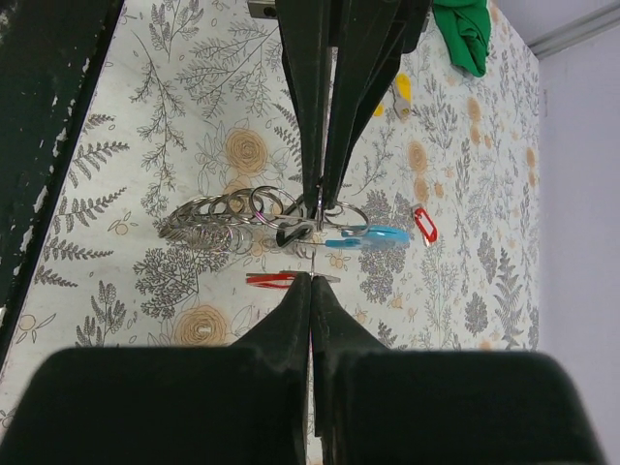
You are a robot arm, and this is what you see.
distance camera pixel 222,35 ~307 millimetres.
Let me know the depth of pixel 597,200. ~646 millimetres.
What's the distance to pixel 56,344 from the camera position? ~217 millimetres.
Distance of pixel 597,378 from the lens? ~584 millimetres.
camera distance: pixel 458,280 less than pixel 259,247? Nope.
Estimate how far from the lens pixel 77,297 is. ~226 millimetres.
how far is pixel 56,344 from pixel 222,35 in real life ~255 millimetres.
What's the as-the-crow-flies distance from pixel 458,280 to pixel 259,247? ~301 millimetres.
